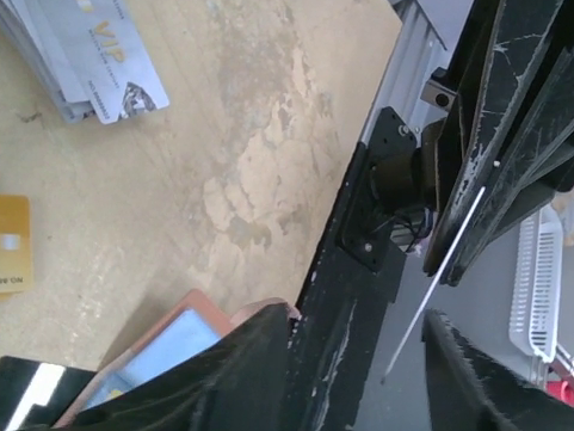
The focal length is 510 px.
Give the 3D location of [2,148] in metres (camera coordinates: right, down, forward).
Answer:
(-0.169, -0.040, 0.347)

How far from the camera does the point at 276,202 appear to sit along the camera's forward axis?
0.489 metres

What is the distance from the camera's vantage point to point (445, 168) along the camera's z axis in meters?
0.197

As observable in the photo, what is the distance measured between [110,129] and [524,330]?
660 millimetres

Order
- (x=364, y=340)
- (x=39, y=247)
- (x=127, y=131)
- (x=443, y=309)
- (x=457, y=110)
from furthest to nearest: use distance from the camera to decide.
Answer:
(x=443, y=309) > (x=364, y=340) > (x=127, y=131) > (x=39, y=247) > (x=457, y=110)

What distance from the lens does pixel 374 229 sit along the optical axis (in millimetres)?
562

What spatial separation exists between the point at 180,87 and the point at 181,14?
0.063 m

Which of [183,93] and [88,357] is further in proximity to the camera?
[183,93]

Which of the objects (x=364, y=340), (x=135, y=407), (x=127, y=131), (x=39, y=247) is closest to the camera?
(x=135, y=407)

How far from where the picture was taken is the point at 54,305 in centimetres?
35.0

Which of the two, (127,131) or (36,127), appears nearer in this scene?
(36,127)

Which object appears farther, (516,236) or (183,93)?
(516,236)

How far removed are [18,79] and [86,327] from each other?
16.3 cm

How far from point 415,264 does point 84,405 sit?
39.7 centimetres

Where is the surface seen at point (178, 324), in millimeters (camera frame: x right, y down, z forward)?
(-72, 75, 368)

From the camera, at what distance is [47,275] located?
1.150ft

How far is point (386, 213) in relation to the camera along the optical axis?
1.867 feet

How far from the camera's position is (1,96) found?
0.351 meters

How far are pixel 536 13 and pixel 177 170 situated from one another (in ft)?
1.045

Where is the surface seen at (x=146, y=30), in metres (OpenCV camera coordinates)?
(-0.106, -0.142, 0.425)

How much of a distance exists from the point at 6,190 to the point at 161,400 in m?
0.303

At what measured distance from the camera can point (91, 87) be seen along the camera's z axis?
35.3 cm

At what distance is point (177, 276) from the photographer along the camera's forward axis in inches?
16.15
